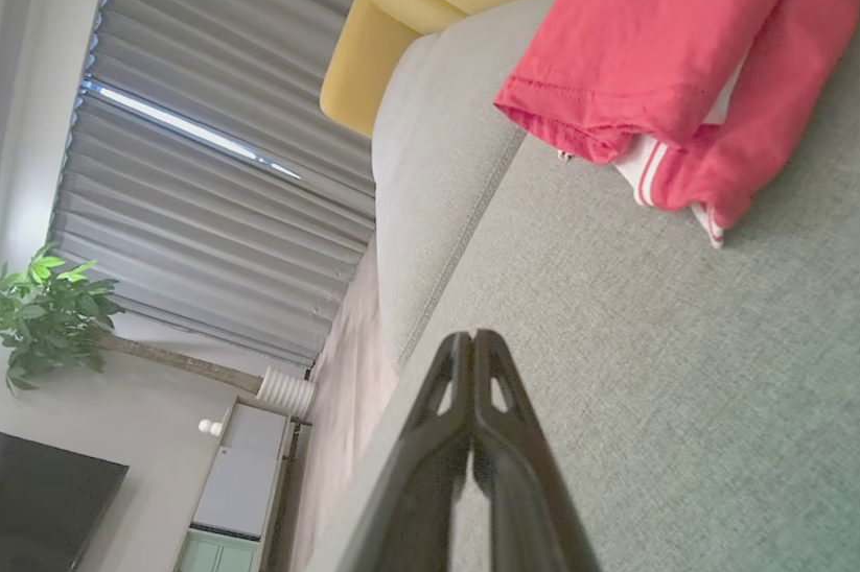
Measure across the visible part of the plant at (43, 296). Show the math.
True span ≈ 65.9 cm
Endpoints: (32, 257), (63, 366)
Span in pixels = √((63 - 32)² + (366 - 257)²) = 113 px
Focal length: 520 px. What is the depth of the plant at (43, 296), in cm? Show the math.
Distance from the camera = focal length · true span / span in pixels = 520 · 65.9 / 113 = 303.3 cm
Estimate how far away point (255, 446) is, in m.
2.822
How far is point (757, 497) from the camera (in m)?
0.135
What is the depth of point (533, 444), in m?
0.074
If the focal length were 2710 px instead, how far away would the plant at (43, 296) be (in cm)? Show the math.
Distance from the camera = focal length · true span / span in pixels = 2710 · 65.9 / 113 = 1580.4 cm
